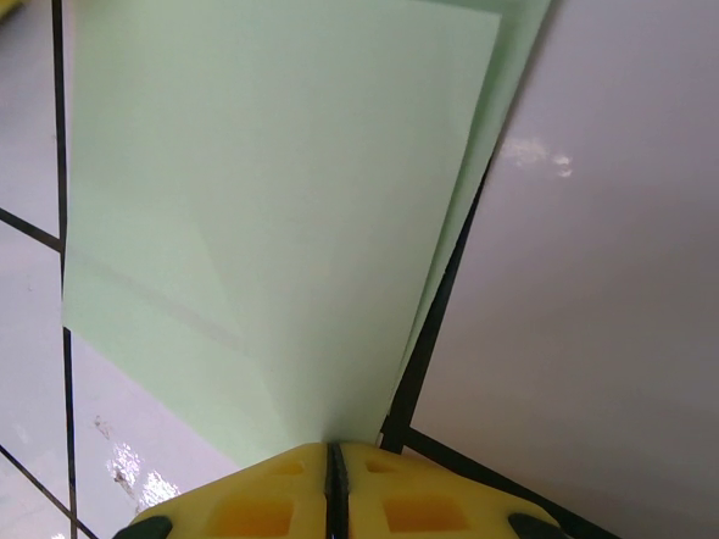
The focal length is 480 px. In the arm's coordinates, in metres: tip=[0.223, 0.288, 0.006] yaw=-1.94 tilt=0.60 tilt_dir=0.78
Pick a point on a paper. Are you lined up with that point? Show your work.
Paper: pixel (268, 198)
Where the gripper would land if lowered vertically: (339, 465)
Offset right in the image ≈ -0.013 m
Offset up in the image ≈ 0.052 m
Image right, in the arm's axes = (cos(yaw), sin(yaw)) = (cos(-1.94), sin(-1.94)) = (-0.361, -0.933)
Image up, in the arm's axes = (-sin(yaw), cos(yaw)) = (0.933, -0.361)
Move = offset right × image right + offset up × image up = -0.013 × (-0.361, -0.933) + 0.052 × (0.933, -0.361) = (0.053, -0.007) m
Goal = tip + move = (0.223, 0.288) + (0.053, -0.007) = (0.276, 0.281) m
Distance to move = √(0.053² + (-0.007)²) = 0.053 m
Lined up (within 0.02 m)? 0.053 ≥ 0.02, so no
